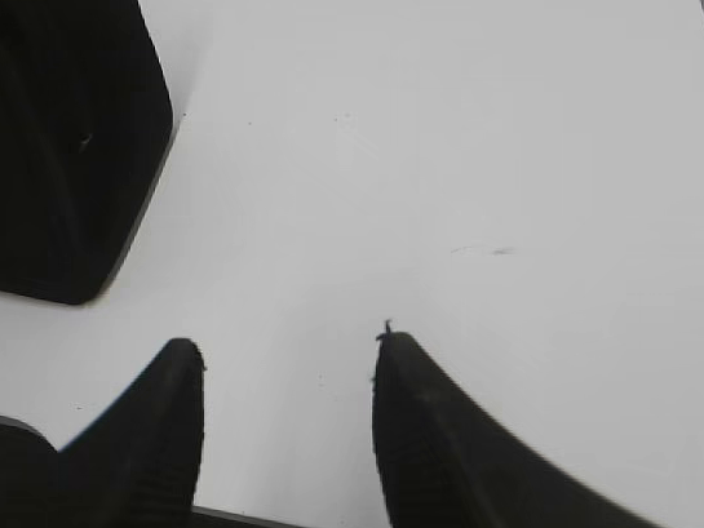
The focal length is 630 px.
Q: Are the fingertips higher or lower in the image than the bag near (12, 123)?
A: Lower.
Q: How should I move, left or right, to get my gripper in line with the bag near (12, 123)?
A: Left.
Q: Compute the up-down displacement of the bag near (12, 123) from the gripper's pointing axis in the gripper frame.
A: Up: 0.2 centimetres.
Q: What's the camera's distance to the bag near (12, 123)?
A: 31.2 centimetres.
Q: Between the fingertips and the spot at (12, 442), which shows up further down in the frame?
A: The spot at (12, 442).
